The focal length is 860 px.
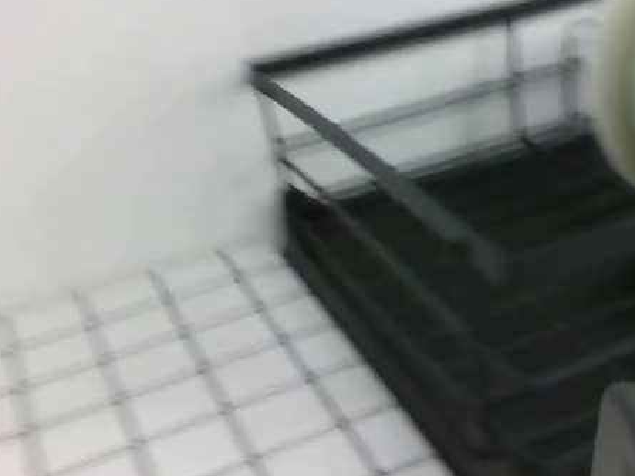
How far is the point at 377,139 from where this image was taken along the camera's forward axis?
643 millimetres

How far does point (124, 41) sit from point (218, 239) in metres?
0.159

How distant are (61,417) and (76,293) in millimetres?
133

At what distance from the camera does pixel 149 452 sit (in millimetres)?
451

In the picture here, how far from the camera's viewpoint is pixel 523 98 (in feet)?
2.246

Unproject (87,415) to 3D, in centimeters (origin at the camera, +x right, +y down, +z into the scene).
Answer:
(-12.7, 9.8, 48.3)

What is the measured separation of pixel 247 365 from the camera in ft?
1.667

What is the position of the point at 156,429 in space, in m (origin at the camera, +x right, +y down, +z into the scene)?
(-0.086, 0.102, 0.466)

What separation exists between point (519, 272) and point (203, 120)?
1.105ft

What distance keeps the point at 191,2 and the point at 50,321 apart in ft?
0.742

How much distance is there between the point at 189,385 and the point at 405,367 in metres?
0.131

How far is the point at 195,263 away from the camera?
62.3 cm

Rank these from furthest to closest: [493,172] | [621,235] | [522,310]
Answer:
[493,172]
[522,310]
[621,235]

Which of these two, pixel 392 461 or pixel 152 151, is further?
pixel 152 151

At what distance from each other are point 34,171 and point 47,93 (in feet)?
0.169

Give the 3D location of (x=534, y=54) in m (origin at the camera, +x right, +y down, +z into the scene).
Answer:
(0.170, -0.143, 0.672)

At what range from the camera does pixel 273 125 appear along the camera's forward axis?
0.610 m

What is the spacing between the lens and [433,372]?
0.410 meters

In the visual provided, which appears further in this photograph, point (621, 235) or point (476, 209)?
point (476, 209)

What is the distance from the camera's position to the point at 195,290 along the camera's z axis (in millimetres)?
591

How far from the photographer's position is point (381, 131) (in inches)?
25.26

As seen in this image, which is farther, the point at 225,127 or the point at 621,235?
the point at 225,127

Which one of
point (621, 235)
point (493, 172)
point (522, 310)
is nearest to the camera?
point (621, 235)
